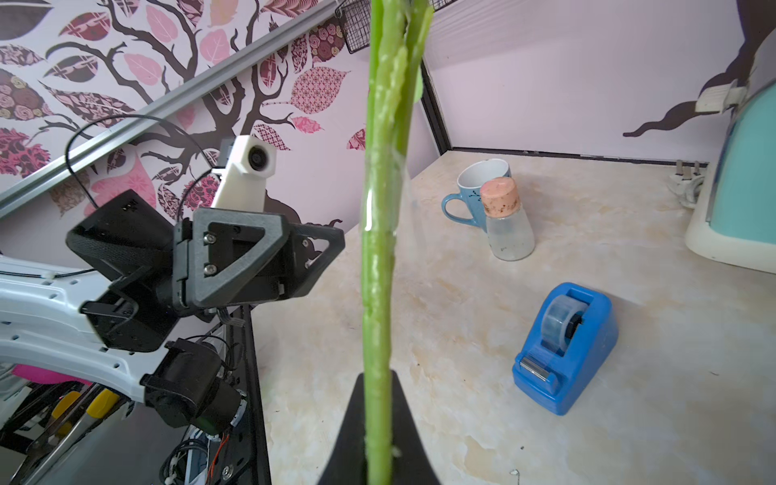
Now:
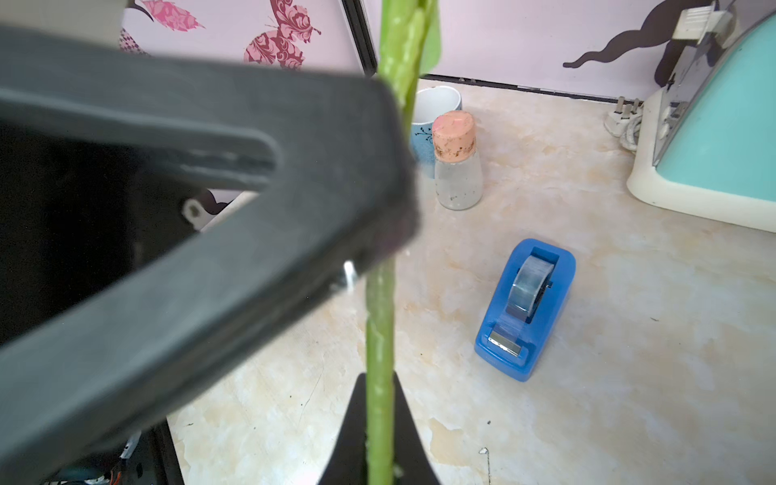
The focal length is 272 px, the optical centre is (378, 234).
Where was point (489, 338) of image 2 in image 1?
[520, 363]
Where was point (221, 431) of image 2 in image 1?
[298, 419]
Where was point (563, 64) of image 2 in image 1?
[623, 134]
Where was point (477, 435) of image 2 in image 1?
[509, 457]
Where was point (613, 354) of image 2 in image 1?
[662, 403]
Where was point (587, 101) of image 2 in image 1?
[651, 165]
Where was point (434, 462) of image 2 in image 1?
[467, 474]
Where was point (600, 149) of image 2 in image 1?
[661, 209]
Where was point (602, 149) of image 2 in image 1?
[664, 209]
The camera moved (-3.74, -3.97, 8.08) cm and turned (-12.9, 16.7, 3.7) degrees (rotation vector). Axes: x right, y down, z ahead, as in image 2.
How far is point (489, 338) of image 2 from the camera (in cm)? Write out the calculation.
In image 1: (520, 363)
Lens distortion: small, but non-square pixels can throw off triangulation
Depth by eye: about 24.4 cm
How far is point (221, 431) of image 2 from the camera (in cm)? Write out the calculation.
In image 1: (298, 419)
Lens distortion: small, but non-square pixels can throw off triangulation
Depth by eye: about 31.4 cm
